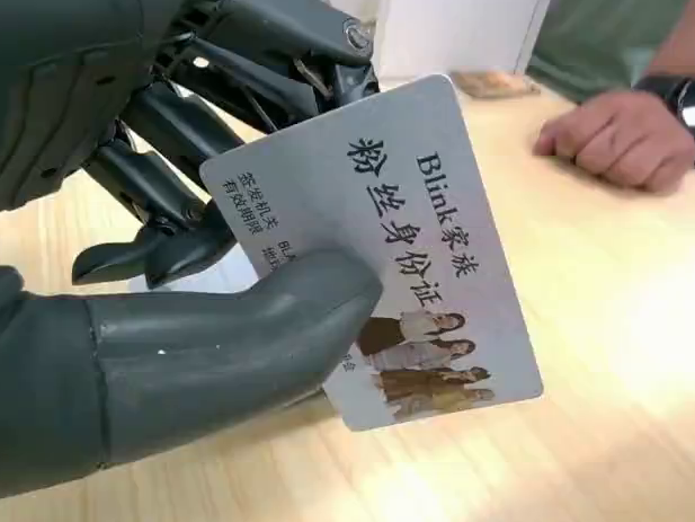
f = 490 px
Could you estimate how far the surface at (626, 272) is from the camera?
11.8 inches.
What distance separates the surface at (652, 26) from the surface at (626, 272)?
19.6 inches.
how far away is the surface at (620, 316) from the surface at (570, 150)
6.9 inches.
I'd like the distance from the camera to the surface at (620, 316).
10.4 inches.
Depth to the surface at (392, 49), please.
18.7 inches.
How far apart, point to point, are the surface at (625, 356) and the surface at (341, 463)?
6.1 inches.
